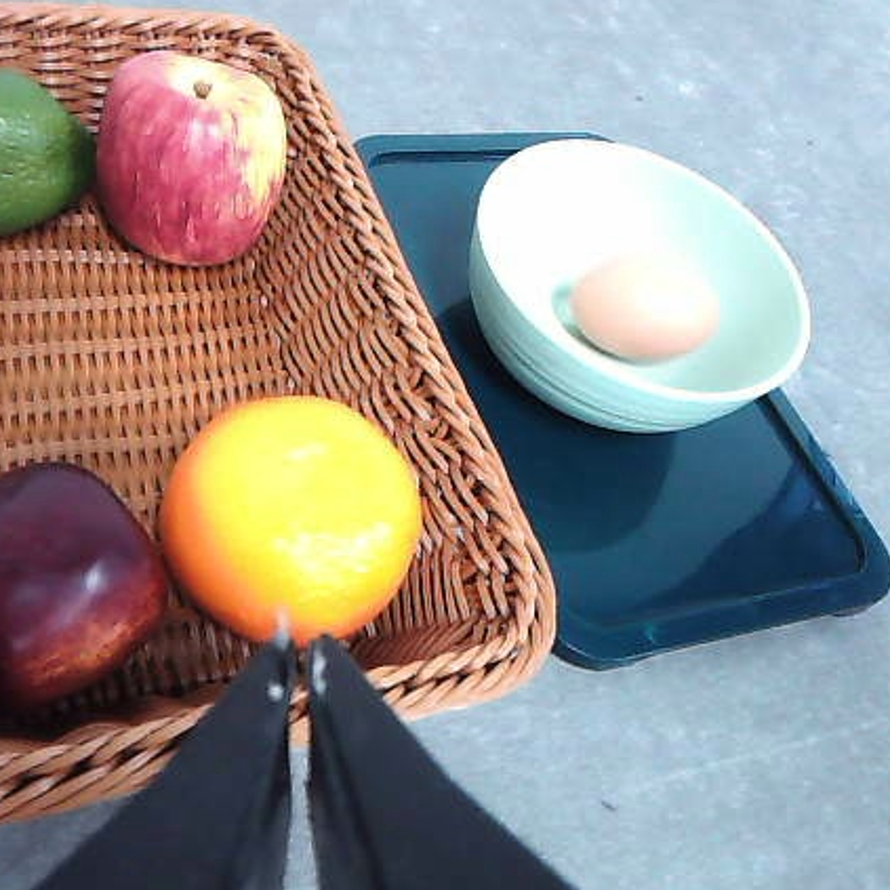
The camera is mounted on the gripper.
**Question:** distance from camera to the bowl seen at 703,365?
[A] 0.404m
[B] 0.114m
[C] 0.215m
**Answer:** [A]

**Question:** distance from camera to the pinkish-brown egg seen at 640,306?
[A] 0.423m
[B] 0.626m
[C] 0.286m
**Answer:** [A]

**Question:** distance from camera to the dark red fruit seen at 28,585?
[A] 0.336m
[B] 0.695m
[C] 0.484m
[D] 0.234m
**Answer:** [D]

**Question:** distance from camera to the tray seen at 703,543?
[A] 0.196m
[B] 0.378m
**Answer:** [B]

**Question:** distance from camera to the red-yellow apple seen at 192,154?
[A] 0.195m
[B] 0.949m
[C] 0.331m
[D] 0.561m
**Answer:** [C]

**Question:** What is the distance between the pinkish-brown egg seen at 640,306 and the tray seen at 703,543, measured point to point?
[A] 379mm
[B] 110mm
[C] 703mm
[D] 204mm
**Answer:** [B]

